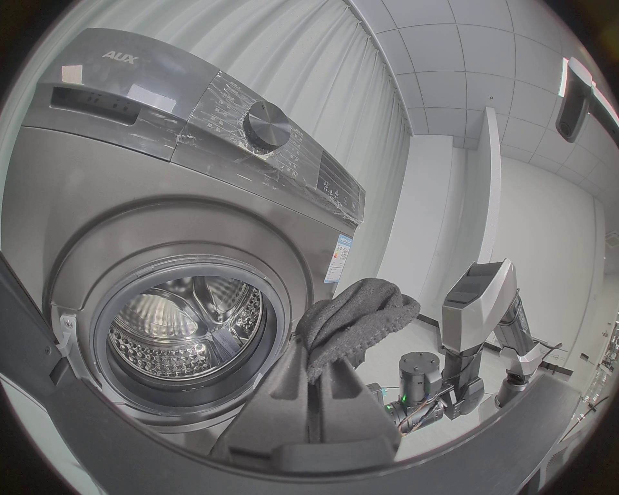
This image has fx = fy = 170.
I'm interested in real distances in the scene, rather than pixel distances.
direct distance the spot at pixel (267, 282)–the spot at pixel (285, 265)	4 cm
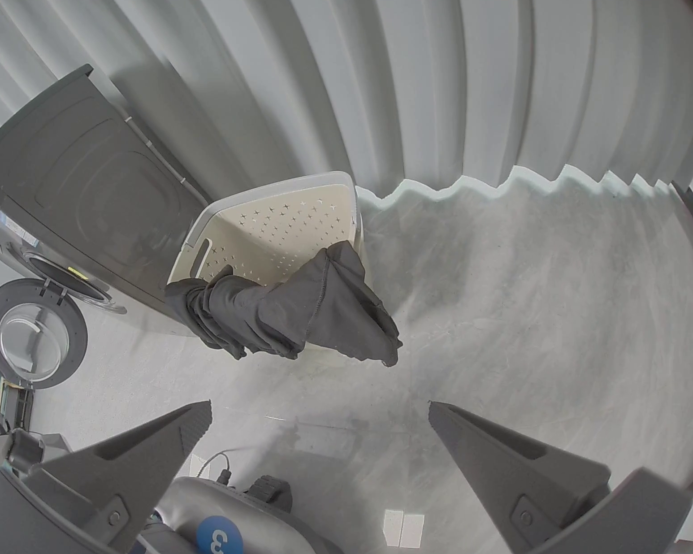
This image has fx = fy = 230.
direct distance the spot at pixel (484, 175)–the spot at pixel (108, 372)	192 cm
